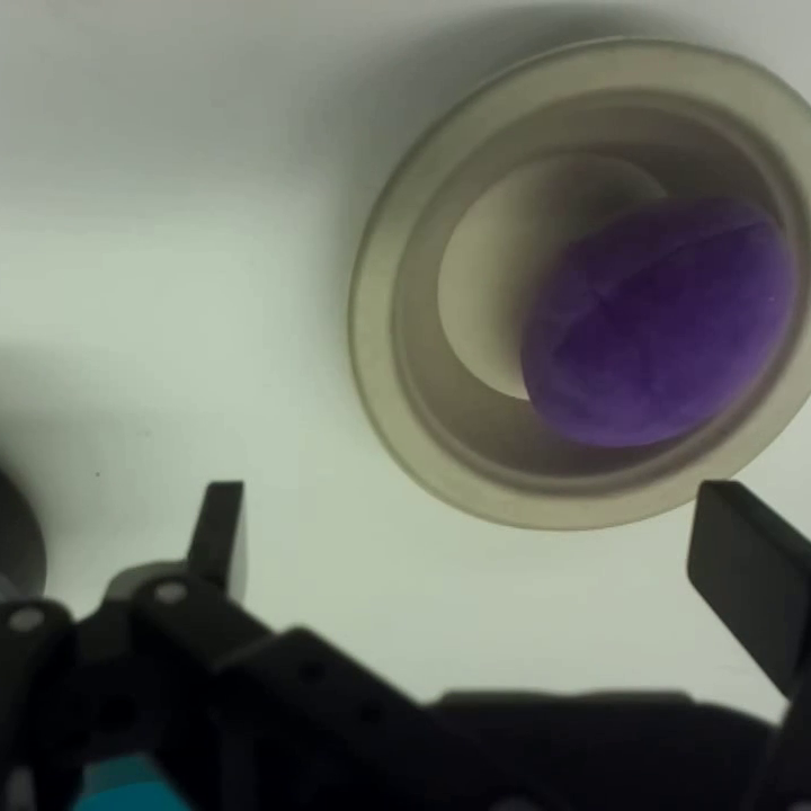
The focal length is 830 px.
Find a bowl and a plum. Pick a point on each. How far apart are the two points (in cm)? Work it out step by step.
Bowl: at (372, 326), depth ~ 25.4 cm
Plum: at (660, 326), depth ~ 21.6 cm
Gap in the image plane ~ 7.2 cm
Depth gap = 25.4 - 21.6 = 3.8 cm
Total distance = sqrt(gap in the image plane**2 + depth gap**2) = sqrt(7.2**2 + 3.8**2) = 8.1 cm
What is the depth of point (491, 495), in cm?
27.8
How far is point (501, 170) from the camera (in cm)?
26.8
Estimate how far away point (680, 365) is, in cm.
21.7
